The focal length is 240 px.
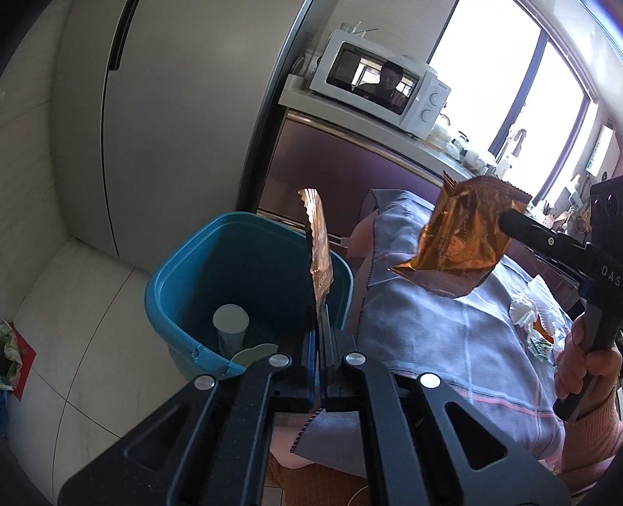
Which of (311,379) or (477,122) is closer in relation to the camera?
(311,379)

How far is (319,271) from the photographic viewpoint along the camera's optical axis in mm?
108

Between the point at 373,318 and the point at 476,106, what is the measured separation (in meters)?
1.431

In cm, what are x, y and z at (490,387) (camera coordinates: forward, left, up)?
(16.1, -17.6, -13.6)

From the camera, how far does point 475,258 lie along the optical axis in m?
0.135

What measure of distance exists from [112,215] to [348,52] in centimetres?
98.3

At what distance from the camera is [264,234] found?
12.20 inches

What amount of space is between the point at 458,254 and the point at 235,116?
51.7 centimetres

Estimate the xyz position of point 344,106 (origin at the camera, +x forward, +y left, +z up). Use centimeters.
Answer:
(63.6, -9.3, 44.4)

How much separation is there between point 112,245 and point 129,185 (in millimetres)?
360

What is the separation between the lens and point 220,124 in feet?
1.527

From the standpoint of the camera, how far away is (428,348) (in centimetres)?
17.2

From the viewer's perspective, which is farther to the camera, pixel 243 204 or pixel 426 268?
pixel 243 204

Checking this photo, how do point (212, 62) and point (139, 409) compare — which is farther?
point (139, 409)

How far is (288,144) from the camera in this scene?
0.583 metres

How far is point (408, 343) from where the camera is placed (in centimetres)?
17.2

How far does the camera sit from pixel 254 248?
31.8cm

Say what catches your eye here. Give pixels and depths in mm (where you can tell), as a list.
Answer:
- paper cup (230, 327): 310 mm
- thin gold wrapper (319, 249)
- blue bin (187, 272): 243 mm
- checked cloth (447, 331): 194 mm
